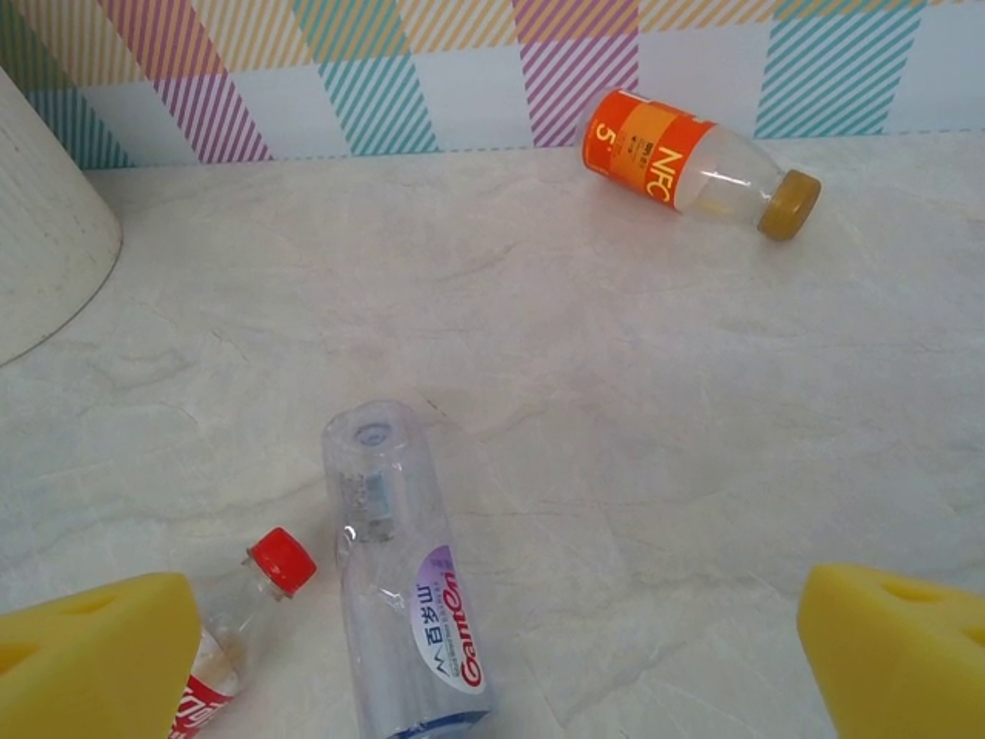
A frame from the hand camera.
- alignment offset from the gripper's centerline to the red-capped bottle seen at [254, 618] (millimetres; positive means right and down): [-122, 180]
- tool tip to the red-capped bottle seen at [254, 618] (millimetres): 267
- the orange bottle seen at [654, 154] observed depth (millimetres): 388
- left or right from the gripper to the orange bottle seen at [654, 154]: right
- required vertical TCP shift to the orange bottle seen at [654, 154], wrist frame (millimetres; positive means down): -26
